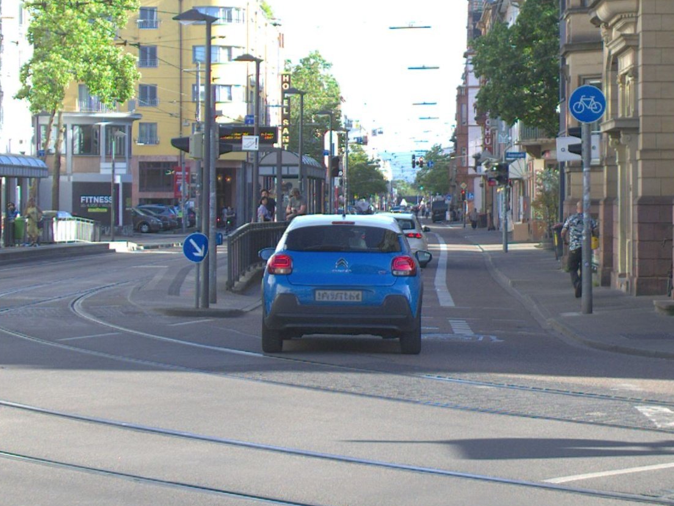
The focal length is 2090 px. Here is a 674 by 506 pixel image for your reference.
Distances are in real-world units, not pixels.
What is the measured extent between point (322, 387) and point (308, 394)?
0.36m

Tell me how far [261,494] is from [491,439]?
9.99ft

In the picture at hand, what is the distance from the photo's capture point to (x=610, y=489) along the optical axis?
40.4ft

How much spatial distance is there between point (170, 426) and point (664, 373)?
6.68m

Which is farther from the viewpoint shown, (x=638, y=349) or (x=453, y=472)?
(x=638, y=349)

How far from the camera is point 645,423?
1565cm

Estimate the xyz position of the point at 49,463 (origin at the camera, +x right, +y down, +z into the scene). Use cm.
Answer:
(-184, 134, 1345)

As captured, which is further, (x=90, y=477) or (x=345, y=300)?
(x=345, y=300)

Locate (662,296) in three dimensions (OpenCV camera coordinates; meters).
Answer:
(5.37, 0.71, 34.41)

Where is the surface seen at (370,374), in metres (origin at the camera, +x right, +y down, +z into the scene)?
(0.31, 1.11, 19.40)

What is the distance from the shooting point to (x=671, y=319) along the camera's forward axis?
28329 mm

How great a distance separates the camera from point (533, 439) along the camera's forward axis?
582 inches

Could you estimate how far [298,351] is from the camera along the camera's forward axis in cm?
2206

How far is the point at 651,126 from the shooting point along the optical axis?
3794 cm

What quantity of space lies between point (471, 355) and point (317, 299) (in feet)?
6.50

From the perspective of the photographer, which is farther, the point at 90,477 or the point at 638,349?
the point at 638,349

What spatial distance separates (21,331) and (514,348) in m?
5.80

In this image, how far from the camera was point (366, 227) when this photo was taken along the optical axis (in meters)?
21.8

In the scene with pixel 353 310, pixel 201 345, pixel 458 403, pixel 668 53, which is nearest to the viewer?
pixel 458 403

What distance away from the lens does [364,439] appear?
14.7 meters

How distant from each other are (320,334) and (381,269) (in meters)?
1.20

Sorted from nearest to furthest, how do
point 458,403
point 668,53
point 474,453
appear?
point 474,453 < point 458,403 < point 668,53

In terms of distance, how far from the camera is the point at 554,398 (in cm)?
1749
